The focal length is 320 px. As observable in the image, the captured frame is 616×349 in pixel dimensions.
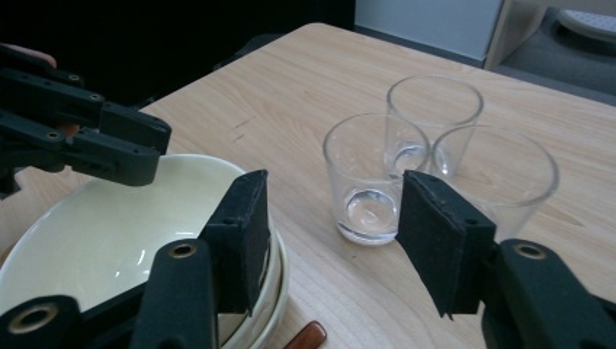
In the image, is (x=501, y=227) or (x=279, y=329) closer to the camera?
(x=501, y=227)

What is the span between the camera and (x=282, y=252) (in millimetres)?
191

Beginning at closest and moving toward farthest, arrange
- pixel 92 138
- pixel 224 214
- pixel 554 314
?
pixel 554 314, pixel 224 214, pixel 92 138

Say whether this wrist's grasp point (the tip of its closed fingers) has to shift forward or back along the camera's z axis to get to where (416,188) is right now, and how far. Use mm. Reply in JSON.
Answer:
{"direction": "back", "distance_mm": 22}

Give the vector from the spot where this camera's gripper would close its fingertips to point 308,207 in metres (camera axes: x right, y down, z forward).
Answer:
(-0.007, 0.024, 0.184)

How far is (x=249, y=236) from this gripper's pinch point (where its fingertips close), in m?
0.045

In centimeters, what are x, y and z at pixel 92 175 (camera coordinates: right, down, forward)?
(-11.5, 0.0, 16.8)

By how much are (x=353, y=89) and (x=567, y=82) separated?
1.404 meters

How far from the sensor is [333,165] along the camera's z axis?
213mm

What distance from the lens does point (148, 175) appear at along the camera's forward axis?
17.4 centimetres

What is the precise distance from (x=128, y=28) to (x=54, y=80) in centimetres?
115.3

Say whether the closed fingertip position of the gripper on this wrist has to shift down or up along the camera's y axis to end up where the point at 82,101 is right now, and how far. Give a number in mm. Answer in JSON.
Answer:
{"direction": "up", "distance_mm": 50}

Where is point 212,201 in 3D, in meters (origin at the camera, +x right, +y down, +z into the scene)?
(-0.060, 0.017, 0.202)

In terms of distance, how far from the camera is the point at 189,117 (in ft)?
1.375

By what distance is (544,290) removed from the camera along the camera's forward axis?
0.056 metres

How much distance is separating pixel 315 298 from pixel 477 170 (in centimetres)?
15.8

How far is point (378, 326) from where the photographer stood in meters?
0.218

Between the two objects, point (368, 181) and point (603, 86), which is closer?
point (368, 181)

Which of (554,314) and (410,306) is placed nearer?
(554,314)

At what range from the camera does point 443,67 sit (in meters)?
0.438

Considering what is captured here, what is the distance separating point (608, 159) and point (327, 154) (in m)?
0.281

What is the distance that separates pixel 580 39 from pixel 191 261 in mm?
2111

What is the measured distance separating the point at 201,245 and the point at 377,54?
0.478 m

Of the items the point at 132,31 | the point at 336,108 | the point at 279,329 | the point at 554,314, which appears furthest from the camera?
the point at 132,31

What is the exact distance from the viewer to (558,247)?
0.796 ft

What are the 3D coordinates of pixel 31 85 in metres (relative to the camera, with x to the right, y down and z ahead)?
(-0.153, -0.050, 0.174)

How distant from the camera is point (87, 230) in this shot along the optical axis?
190 millimetres
